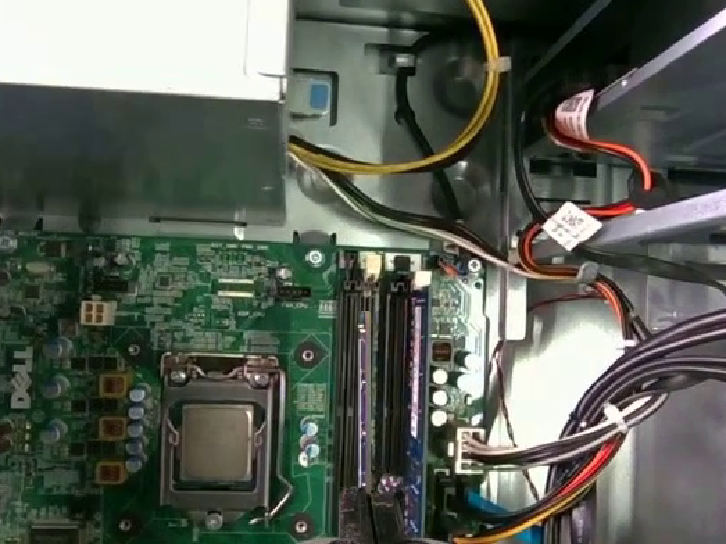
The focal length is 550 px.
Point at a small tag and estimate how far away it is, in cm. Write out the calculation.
Pixel: (568, 224)
Edges: (556, 210), (587, 241)
Apparent size = √((587 − 556)² + (241 − 210)²) = 44 px
Real size ≈ 1.4 cm
Depth = focal length × real size ÷ apparent size = 550 × 1.4 ÷ 44 = 17.5 cm
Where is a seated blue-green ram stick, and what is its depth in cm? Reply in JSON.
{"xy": [418, 371], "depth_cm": 22.8}
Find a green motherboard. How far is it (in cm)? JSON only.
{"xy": [47, 304], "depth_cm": 23.5}
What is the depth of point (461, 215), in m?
0.26
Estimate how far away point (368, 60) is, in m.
0.26
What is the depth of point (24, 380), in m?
0.23
